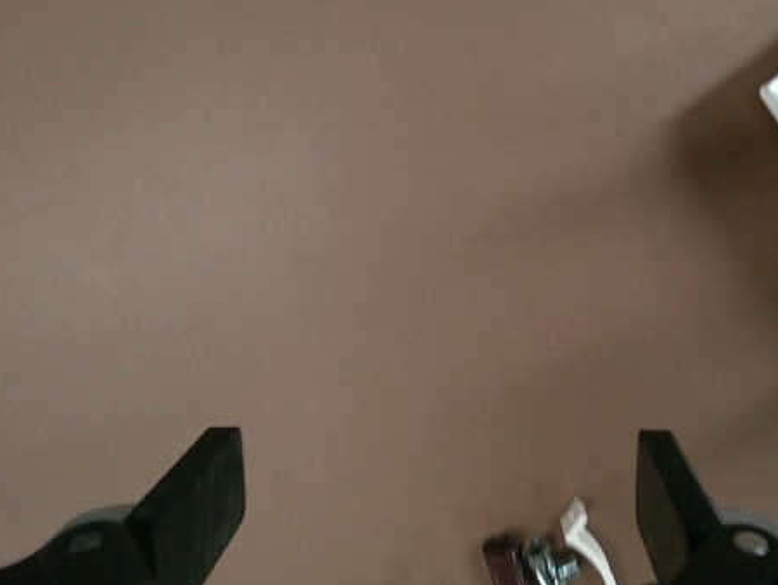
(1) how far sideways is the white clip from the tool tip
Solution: 9 cm right
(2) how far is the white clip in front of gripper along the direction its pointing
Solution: 36 cm
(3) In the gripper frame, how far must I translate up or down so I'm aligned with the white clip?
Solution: 24 cm down
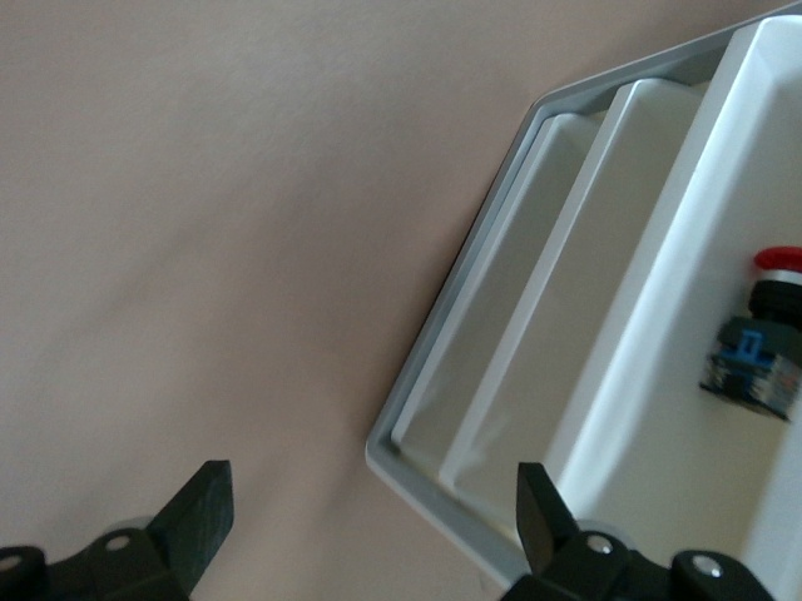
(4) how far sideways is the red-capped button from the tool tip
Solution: 19 cm right
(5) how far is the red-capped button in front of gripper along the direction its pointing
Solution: 7 cm
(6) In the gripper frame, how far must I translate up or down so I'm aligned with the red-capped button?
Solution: 8 cm up
